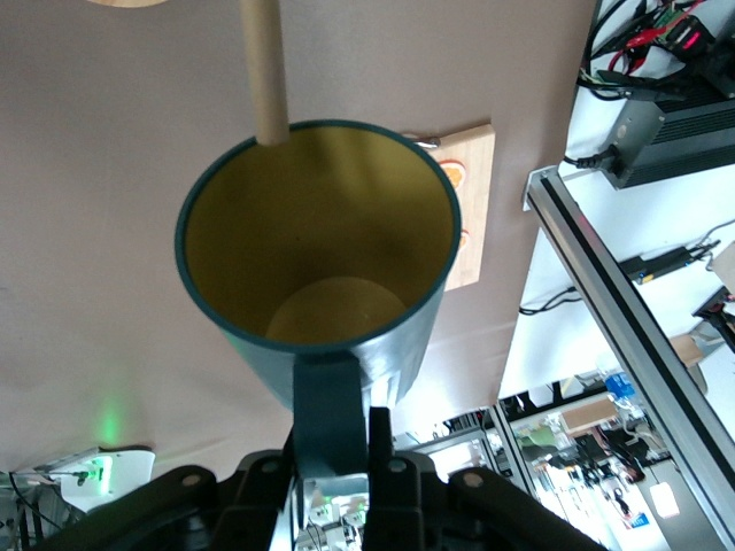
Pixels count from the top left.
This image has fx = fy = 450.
From where the picture was taken, the surface at (110,35) is about 32.2 centimeters away.
The depth of the post @ (264,71) is 11.3 centimeters.
The handle @ (327,409) sits 11.0 centimeters from the camera.
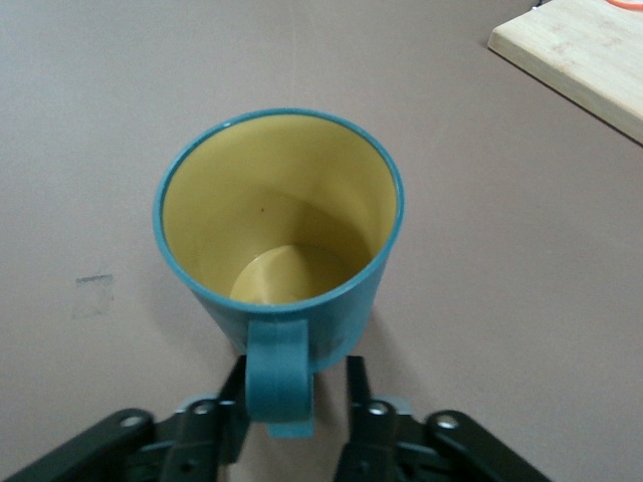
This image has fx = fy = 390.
From where the picture was taken, the handle @ (297,367) is about 10.5 centimeters away.
The depth of the surface at (81,167) is 26.0 centimeters.
The cup @ (276,231) sits 20.8 centimeters from the camera.
